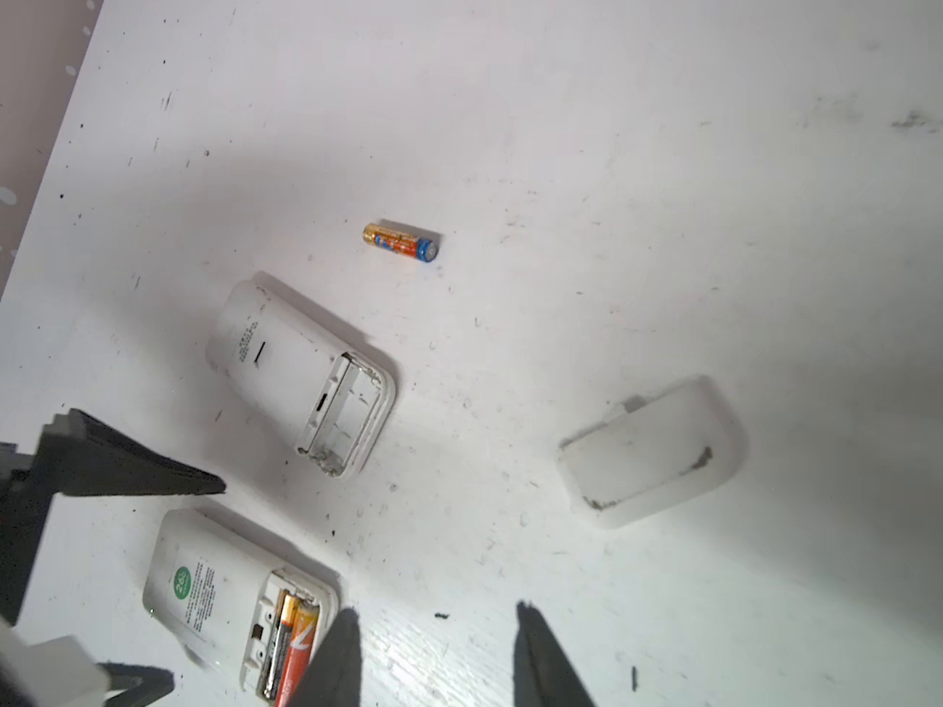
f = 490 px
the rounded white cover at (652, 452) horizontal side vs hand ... right
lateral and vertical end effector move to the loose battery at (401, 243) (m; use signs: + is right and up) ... (-0.015, 0.025)
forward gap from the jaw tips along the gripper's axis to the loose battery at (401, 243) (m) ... 0.171
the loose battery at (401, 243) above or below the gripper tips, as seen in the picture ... above
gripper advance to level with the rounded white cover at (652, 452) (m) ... 0.067
